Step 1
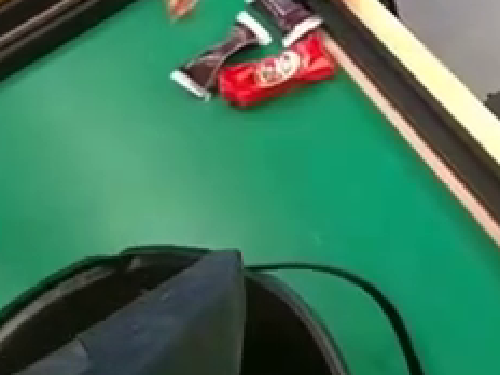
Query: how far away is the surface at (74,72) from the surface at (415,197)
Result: 300 millimeters
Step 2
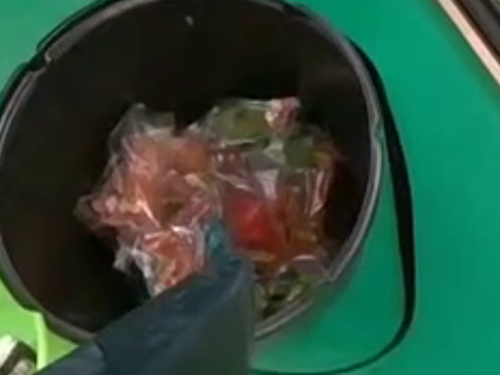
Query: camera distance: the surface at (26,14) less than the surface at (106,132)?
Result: no
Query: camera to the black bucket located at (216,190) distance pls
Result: 381 millimeters
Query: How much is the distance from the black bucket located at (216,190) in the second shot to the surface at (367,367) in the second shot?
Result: 130 millimeters
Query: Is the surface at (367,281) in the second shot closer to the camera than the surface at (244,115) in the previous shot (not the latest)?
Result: yes
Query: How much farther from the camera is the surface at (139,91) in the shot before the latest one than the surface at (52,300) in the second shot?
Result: 226 millimeters
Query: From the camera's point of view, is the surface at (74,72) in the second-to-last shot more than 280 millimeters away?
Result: yes
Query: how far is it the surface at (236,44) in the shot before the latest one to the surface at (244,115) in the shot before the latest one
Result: 60 millimeters
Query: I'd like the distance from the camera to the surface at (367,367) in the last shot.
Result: 392 millimeters
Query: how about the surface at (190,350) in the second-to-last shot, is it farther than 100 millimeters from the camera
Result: no
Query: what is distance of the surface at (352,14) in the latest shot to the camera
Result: 471 millimeters
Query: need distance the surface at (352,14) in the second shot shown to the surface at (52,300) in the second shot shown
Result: 275 millimeters
